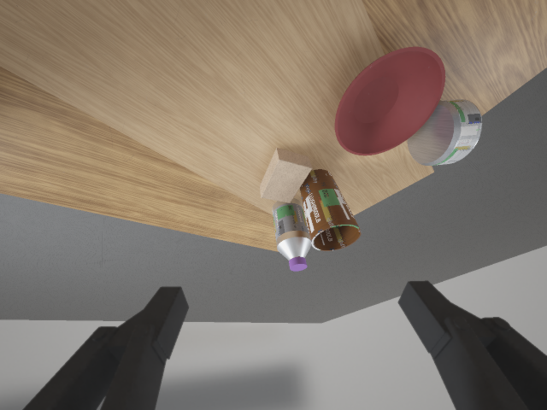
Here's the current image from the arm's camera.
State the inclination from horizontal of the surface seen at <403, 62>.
41°
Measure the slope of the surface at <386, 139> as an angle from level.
48°
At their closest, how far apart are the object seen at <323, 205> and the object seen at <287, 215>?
1.8 centimetres
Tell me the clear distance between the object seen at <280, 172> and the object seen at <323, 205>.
1.0 centimetres
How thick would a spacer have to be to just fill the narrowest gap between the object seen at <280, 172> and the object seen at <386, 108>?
5.3 centimetres
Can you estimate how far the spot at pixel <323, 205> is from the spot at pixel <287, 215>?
9.3 centimetres
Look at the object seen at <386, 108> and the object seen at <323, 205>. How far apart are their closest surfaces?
5.9 centimetres
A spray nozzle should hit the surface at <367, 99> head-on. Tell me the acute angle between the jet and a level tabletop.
90°
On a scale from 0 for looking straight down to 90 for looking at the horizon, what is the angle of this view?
49°
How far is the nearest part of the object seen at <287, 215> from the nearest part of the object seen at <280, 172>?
1.9 centimetres
